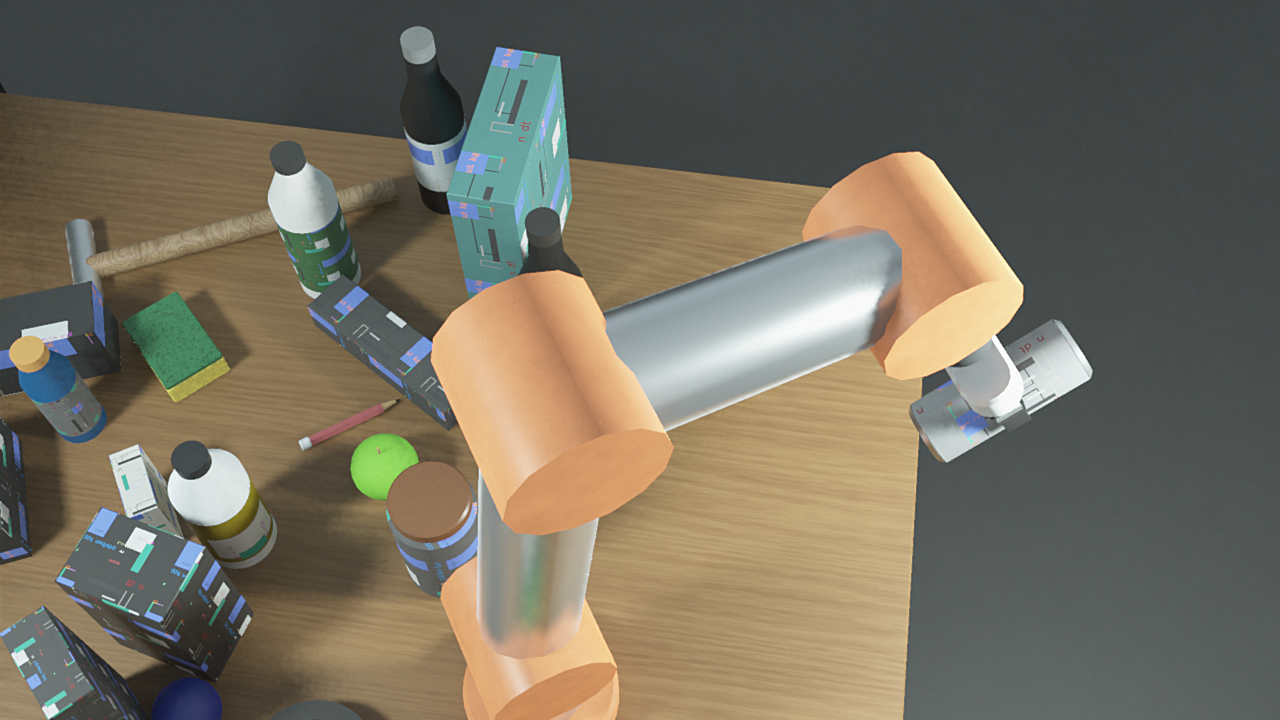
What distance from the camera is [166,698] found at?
3.746ft

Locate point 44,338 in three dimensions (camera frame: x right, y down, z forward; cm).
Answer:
(-55.5, -2.0, 129.0)

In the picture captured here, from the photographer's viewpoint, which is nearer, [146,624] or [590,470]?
[590,470]

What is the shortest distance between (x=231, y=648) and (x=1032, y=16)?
1.854 meters

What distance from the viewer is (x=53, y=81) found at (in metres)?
2.412

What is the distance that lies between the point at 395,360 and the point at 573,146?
1080 mm

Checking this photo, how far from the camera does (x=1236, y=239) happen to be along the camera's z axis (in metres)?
2.223

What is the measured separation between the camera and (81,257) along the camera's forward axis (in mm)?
1396

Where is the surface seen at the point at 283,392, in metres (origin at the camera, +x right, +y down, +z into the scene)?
(-0.347, 0.032, 1.347)

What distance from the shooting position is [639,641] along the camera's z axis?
121.9 cm

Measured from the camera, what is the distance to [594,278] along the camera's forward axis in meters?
1.410

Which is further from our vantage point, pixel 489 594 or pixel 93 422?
pixel 93 422

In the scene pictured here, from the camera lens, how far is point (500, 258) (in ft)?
4.156

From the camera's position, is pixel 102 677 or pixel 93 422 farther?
pixel 93 422

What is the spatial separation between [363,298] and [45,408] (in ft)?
1.000

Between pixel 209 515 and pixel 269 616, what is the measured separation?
129 mm

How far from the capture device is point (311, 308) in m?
1.349
